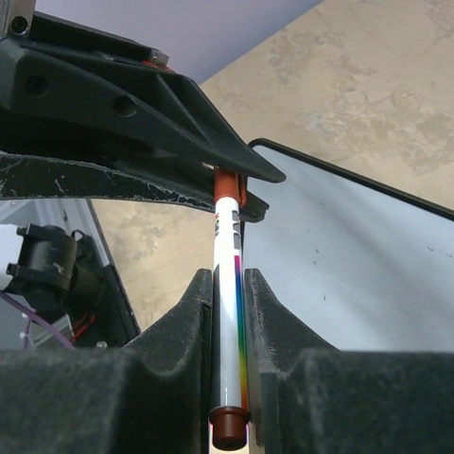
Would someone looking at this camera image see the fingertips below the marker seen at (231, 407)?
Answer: No.
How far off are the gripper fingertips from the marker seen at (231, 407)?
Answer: Around 60 mm to the marker seen at (231, 407).
